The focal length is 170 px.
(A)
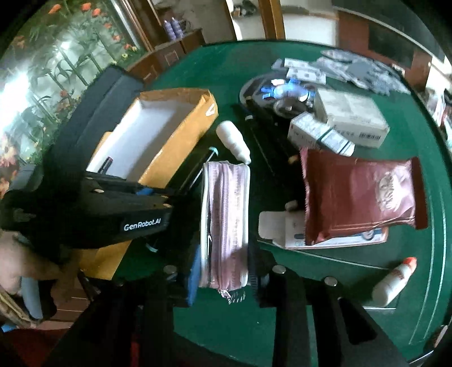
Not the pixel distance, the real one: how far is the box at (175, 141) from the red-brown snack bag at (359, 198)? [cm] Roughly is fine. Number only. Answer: 21
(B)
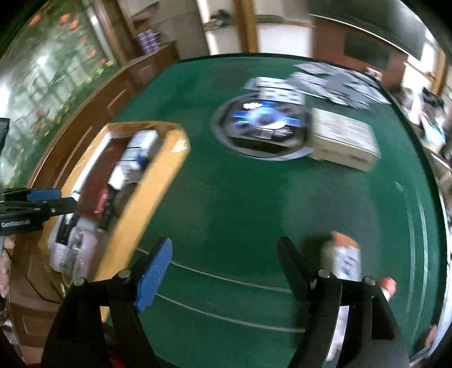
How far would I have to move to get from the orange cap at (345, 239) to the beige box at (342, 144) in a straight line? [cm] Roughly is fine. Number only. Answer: 12
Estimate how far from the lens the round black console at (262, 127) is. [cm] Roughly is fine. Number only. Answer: 27
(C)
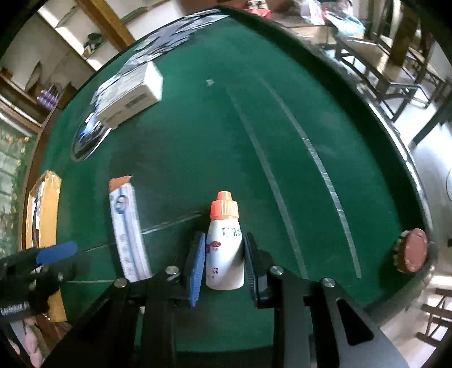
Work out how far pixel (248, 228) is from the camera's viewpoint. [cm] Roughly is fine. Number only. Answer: 14
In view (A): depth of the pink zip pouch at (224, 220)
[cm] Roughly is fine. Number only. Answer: 11
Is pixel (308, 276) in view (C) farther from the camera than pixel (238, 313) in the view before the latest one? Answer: no
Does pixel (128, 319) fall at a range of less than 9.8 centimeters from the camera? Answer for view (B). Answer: yes
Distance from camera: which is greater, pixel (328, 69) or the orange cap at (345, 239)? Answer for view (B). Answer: pixel (328, 69)
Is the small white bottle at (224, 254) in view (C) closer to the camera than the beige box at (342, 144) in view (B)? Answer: yes
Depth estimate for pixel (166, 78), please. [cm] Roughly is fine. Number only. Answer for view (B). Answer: 48
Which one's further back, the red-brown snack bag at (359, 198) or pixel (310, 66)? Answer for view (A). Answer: pixel (310, 66)
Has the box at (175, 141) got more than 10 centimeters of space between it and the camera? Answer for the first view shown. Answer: yes
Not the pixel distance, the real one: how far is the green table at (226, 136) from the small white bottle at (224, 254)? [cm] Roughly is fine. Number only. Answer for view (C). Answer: 11
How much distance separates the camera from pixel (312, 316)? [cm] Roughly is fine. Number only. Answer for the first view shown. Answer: 12
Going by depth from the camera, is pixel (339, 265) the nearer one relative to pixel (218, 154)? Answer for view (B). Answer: yes
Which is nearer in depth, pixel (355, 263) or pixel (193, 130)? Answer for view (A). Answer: pixel (355, 263)
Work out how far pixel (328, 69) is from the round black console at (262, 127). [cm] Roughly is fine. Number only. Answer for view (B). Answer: 39
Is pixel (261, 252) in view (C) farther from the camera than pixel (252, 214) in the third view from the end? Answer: no
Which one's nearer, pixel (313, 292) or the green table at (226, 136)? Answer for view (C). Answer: pixel (313, 292)
